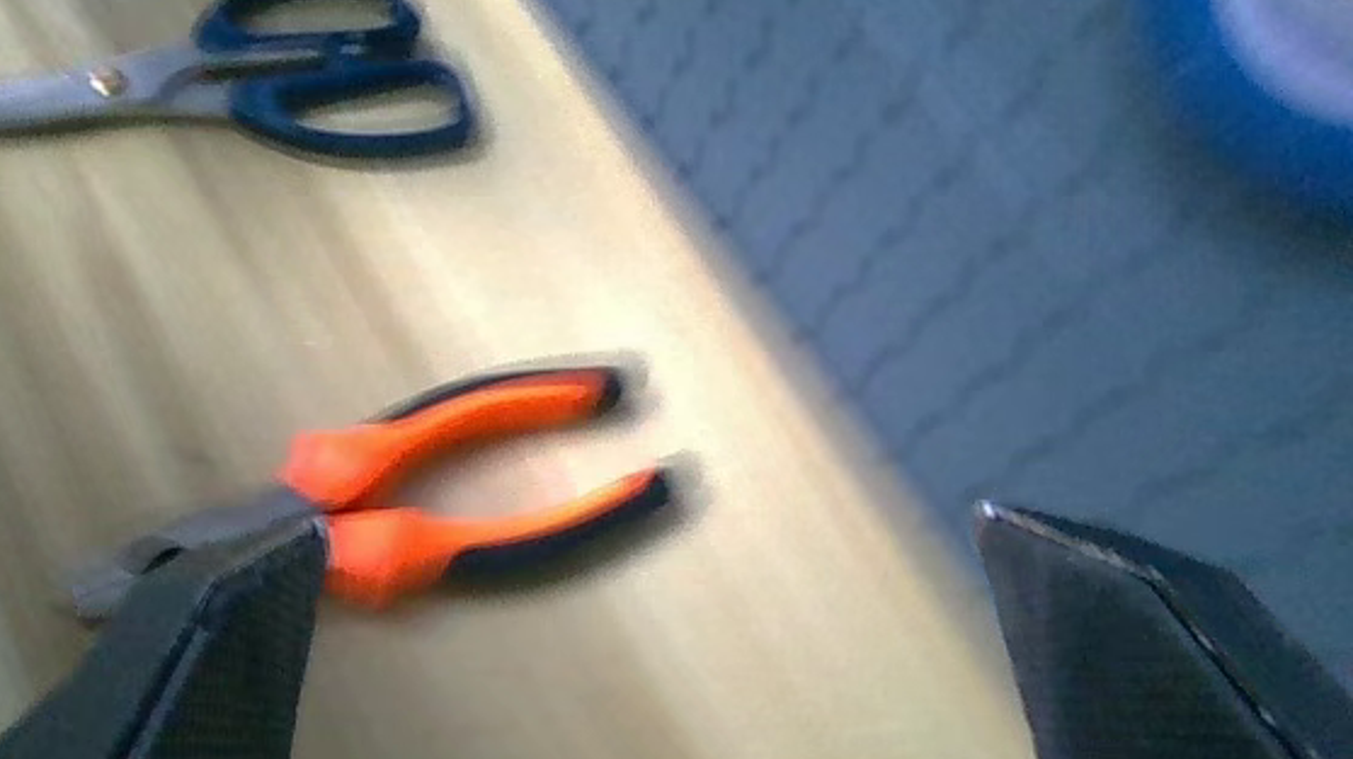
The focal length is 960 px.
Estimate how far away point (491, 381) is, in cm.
25.3
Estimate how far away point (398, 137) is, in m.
0.298
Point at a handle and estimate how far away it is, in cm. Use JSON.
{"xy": [343, 469], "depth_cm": 22.5}
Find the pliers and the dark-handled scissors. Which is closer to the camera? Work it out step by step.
Pliers: pixel (391, 554), depth ~ 21.9 cm
Dark-handled scissors: pixel (263, 81), depth ~ 29.2 cm
Depths: 21.9 < 29.2
Closer to the camera: pliers
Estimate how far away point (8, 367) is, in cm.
22.8
